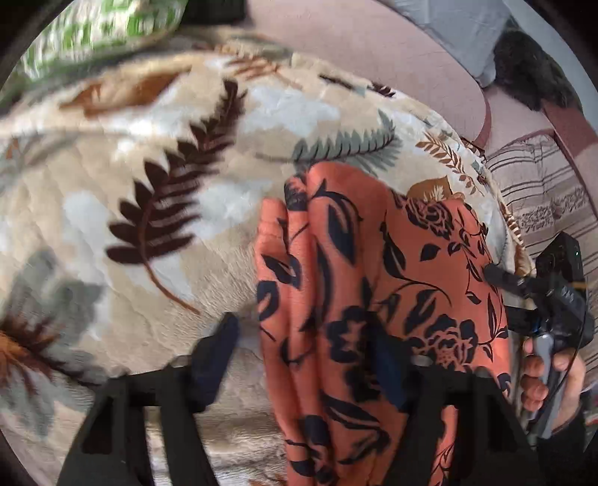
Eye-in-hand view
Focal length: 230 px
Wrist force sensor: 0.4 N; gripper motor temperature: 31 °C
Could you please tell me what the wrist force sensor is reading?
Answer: It reads 0.4 N.
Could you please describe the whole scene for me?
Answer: Two dark gripper fingers reach in over an orange-red fabric with a black floral print, which lies on a cream cover patterned with leaves. On the right, a hand holds a black and grey device, and pinkish upholstery and patterned cushions or fabrics can be seen around the edges.
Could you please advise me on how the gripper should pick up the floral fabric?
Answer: Pinch a raised fold of the fabric gently and lift it slowly so that it doesn't snag or drag the cover beneath.
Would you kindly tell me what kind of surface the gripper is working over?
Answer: It is working over a soft, quilted cover with a printed pattern, spread out like bedding.
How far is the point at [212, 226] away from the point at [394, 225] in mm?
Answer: roughly 116mm
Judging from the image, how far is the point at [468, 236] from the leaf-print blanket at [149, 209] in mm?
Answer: roughly 266mm
